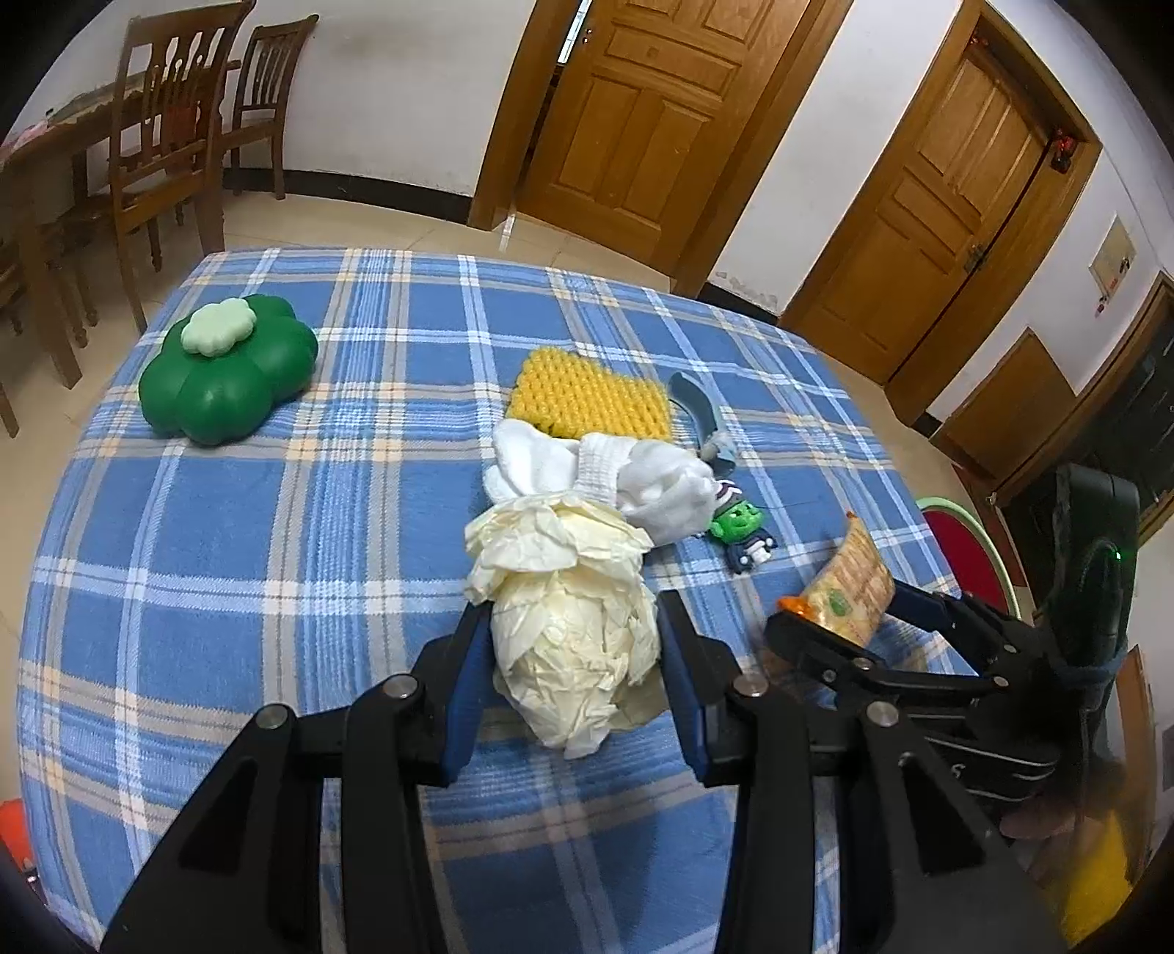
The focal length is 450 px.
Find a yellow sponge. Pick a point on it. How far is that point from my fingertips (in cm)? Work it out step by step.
Where the fingertips would meet: pixel (581, 603), depth ≈ 13.1 cm
Yellow sponge: pixel (564, 395), depth ≈ 21.3 cm
Ahead = object depth - fingertip depth = 21.3 - 13.1 = 8.2 cm
Right of the fingertips ≈ -0.8 cm
Down from the fingertips ≈ -7.7 cm
Straight-line distance = √(ahead² + right² + down²) = √(8.2² + (-0.8)² + (-7.7)²) = 11.3 cm
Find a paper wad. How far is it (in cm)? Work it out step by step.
Pixel: (556, 561)
Edge pixels: (492, 632), (654, 617)
Span in the image = √((654 - 492)² + (632 - 617)²) = 163 px
Real span ≈ 3.9 cm
Distance from the camera = focal length · real span / span in the image = 450 · 3.9 / 163 = 10.8 cm
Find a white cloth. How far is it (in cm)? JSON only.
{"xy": [662, 488], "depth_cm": 14.8}
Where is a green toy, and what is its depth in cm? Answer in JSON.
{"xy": [218, 398], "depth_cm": 14.0}
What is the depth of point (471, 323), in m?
0.25
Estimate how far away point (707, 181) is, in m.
1.48
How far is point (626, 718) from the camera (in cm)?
10.5
